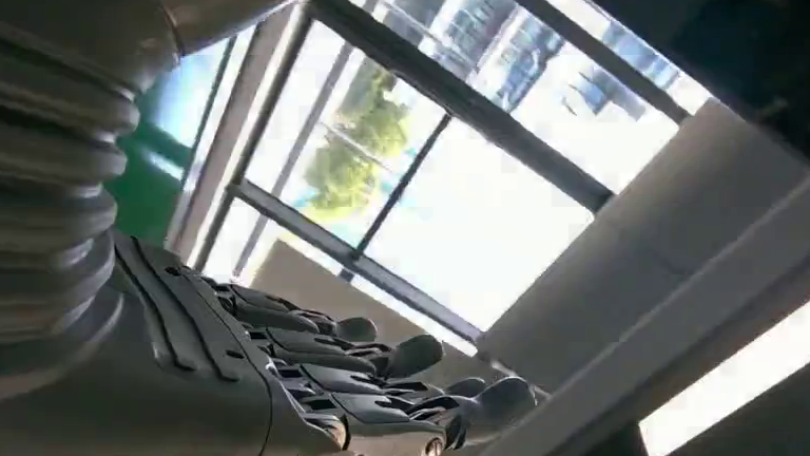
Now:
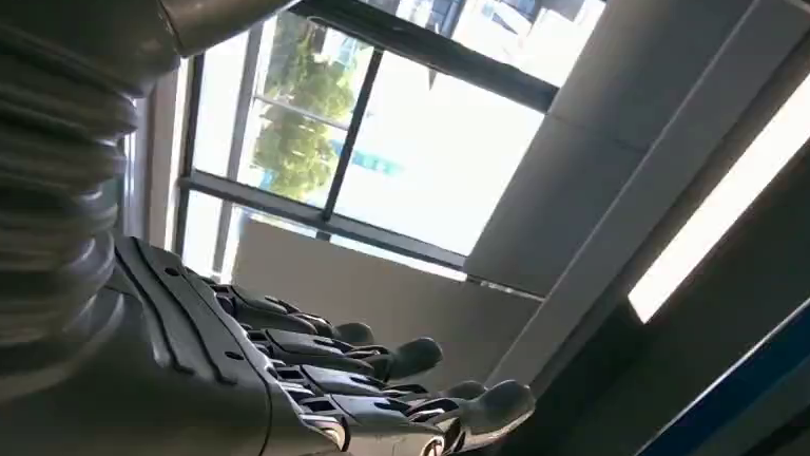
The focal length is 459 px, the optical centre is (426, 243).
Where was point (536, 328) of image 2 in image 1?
[533, 424]
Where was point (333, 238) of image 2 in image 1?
[355, 279]
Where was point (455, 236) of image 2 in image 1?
[476, 309]
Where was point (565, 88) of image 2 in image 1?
[620, 197]
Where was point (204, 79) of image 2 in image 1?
[281, 97]
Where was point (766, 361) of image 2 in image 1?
out of view
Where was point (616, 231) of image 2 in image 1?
[639, 348]
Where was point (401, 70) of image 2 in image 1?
[465, 138]
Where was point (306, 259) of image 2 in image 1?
[323, 293]
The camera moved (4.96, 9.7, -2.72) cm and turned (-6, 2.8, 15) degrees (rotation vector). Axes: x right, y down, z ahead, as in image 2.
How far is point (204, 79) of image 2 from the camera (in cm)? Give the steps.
Same point in image 1: (281, 97)
Lens distortion: small
Corrected for the turn = (281, 97) rotated by (6, -2.8, -15) degrees = (209, 88)
Shift in y = 88 - 79 = 9 px, too small to triangulate
Depth: about 296.3 cm
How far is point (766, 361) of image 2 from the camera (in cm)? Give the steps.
Same point in image 1: out of view, so can't triangulate
Depth: about 155.4 cm
